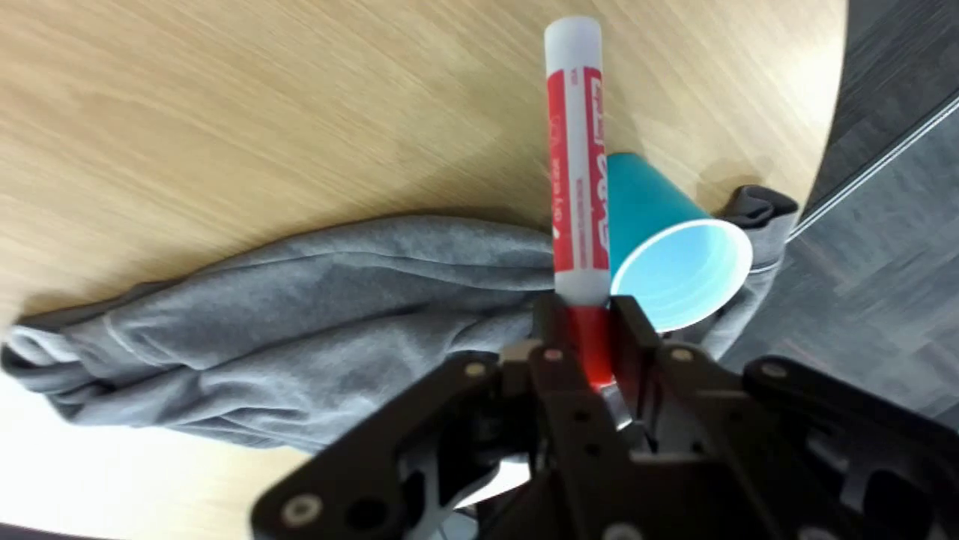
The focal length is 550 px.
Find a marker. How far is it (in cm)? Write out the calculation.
Position in the image: (579, 172)
Edge pixels: (551, 204), (607, 201)
Apparent size = √((607 − 551)² + (204 − 201)²) = 56 px
Actual size ≈ 1.7 cm
Depth = focal length × actual size ÷ apparent size = 550 × 1.7 ÷ 56 = 16.7 cm
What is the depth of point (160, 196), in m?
0.374
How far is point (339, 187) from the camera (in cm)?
39.6
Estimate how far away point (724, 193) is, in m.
0.465
